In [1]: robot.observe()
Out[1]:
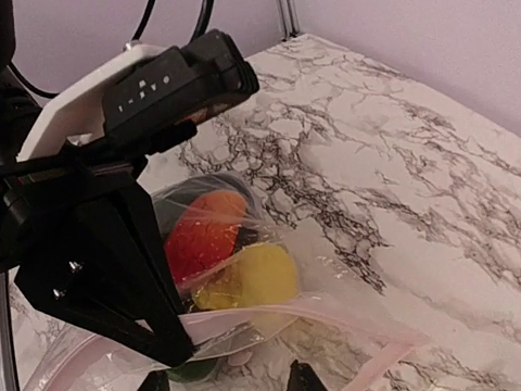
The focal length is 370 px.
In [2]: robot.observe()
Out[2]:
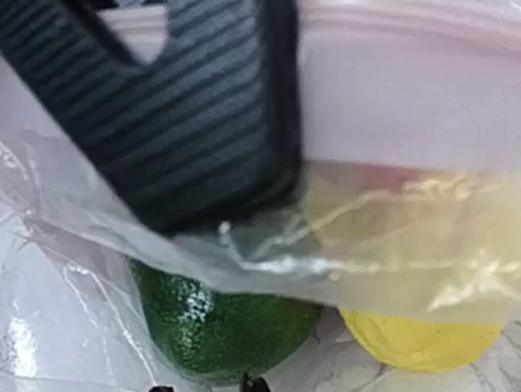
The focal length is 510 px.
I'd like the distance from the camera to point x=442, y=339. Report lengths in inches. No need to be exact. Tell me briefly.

About 6 inches.

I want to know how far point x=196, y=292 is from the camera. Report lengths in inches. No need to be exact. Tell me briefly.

6 inches.

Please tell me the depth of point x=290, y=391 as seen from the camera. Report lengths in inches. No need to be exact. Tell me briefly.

About 7 inches.

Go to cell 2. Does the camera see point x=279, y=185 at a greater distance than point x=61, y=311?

no

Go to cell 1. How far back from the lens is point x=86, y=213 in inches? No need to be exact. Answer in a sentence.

The camera is 5 inches from point x=86, y=213.

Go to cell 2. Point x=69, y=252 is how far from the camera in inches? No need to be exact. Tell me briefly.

Somewhere near 9 inches.

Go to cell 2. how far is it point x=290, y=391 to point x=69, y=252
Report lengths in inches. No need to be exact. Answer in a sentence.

It comes to 5 inches.

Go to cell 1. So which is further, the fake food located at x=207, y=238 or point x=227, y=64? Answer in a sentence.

It would be the fake food located at x=207, y=238.

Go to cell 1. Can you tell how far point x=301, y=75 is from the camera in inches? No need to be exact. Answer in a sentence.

It's 25 inches away.

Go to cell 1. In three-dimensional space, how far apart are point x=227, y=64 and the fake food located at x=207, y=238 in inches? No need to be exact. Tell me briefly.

Around 8 inches.

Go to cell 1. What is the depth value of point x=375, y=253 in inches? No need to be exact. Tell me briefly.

15 inches or so.

